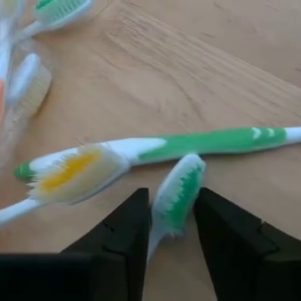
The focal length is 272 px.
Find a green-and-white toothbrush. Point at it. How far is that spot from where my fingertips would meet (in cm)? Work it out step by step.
Where the fingertips would meet: at (172, 198), depth ~ 10.9 cm
Green-and-white toothbrush: at (177, 194), depth ~ 10.0 cm
Ahead = object depth - fingertip depth = 10.0 - 10.9 = -0.9 cm
Right of the fingertips ~ 0.1 cm
Down from the fingertips ~ -0.3 cm
Straight-line distance = sqrt(ahead**2 + right**2 + down**2) = sqrt((-0.9)**2 + 0.1**2 + (-0.3)**2) = 1.0 cm
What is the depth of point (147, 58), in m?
0.138
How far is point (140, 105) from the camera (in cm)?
12.9
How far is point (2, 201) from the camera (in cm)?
12.2
